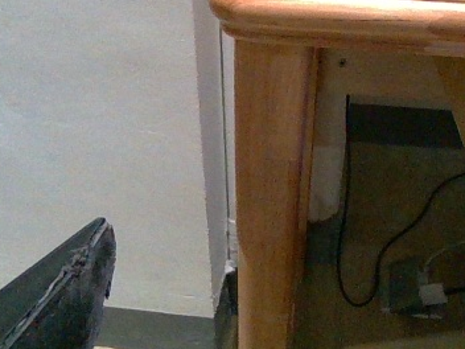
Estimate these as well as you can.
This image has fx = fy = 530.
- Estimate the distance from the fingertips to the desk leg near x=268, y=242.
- The desk leg near x=268, y=242 is 25.3 centimeters away.
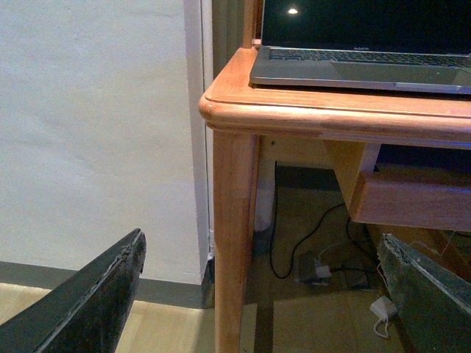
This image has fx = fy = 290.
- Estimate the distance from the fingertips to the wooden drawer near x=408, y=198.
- The wooden drawer near x=408, y=198 is 22.2 centimeters away.
